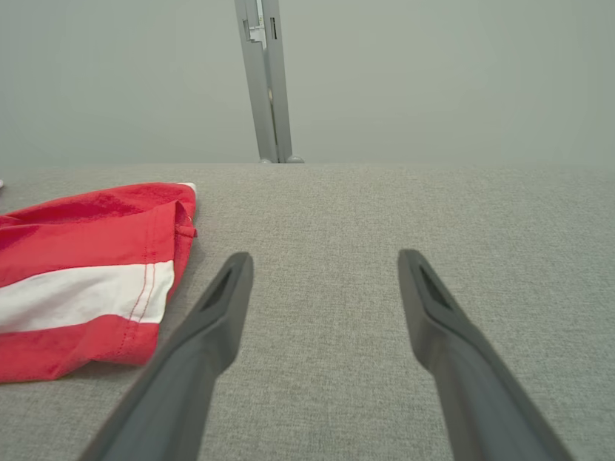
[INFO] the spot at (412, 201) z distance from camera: 34.4cm
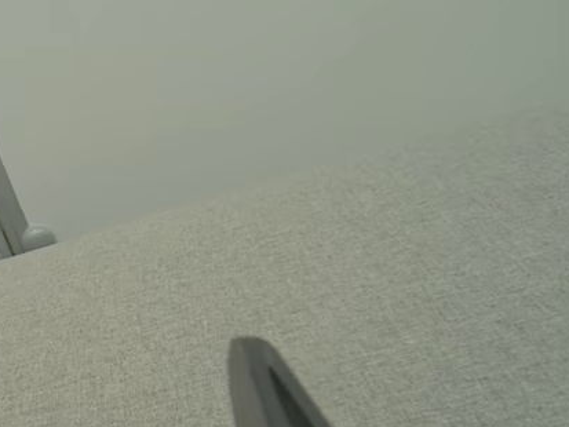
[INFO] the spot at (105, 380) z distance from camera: 29.0cm
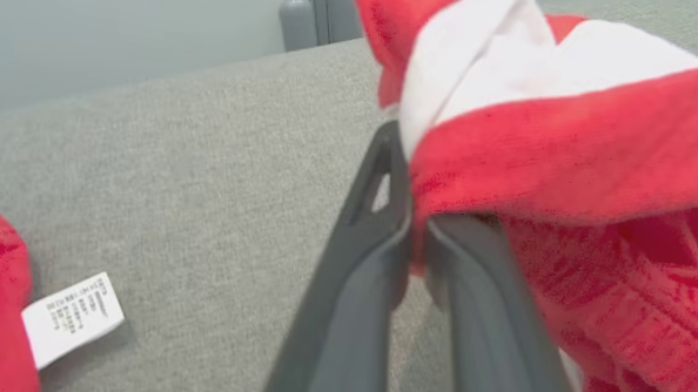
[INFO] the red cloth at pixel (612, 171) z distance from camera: 8.5cm
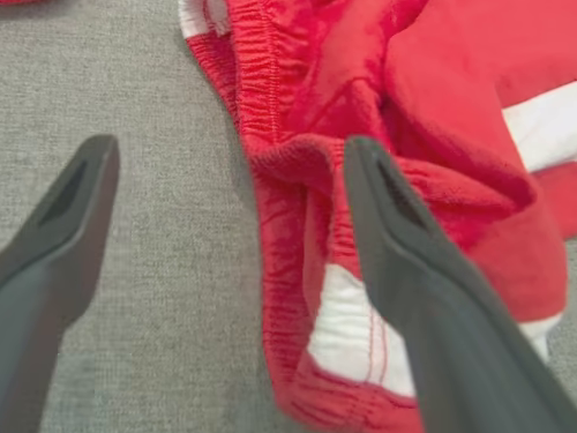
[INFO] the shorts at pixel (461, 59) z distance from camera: 20.0cm
